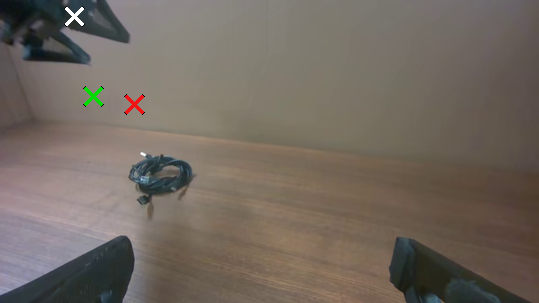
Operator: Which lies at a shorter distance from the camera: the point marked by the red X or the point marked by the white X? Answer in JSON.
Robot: {"value": "point marked by the white X"}
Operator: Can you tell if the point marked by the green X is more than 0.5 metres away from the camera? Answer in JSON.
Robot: {"value": true}
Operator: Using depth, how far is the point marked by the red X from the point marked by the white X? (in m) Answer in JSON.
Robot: {"value_m": 0.49}
